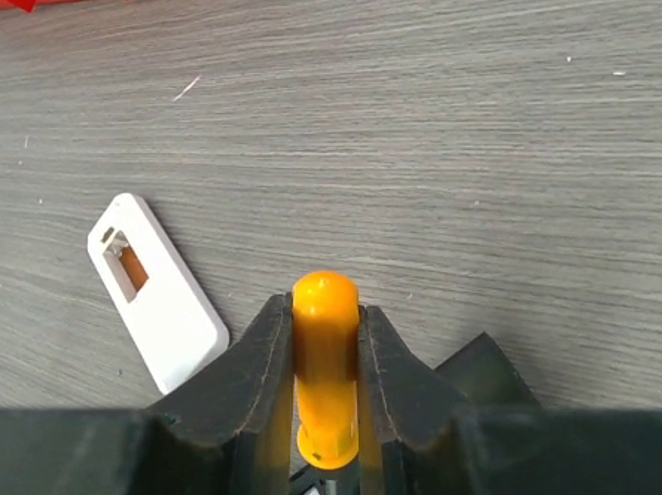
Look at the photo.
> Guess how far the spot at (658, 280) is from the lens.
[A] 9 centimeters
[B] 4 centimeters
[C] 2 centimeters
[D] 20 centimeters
D
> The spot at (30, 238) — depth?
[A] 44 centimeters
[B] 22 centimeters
A
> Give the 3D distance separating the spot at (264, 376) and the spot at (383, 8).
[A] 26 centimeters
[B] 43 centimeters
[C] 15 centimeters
A
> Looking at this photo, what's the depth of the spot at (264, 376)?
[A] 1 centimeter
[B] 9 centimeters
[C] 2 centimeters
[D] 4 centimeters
B
